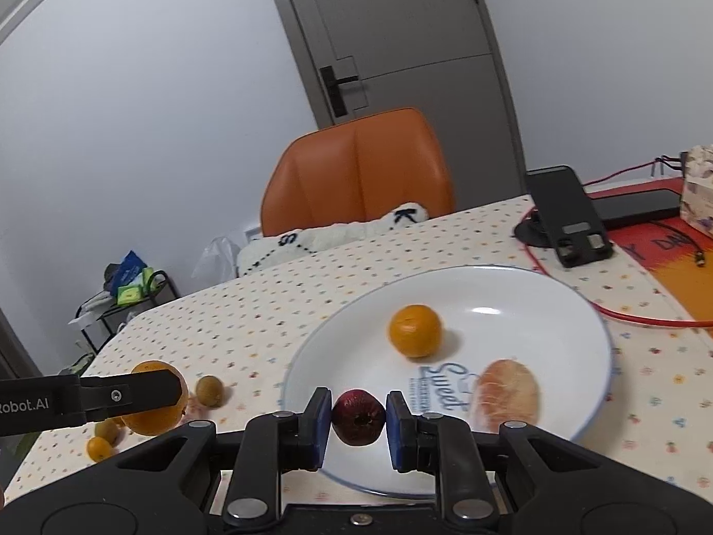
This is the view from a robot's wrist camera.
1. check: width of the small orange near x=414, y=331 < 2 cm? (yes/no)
No.
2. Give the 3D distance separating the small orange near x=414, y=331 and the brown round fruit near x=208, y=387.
18.0 cm.
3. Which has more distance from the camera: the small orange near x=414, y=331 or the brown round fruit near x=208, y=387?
The brown round fruit.
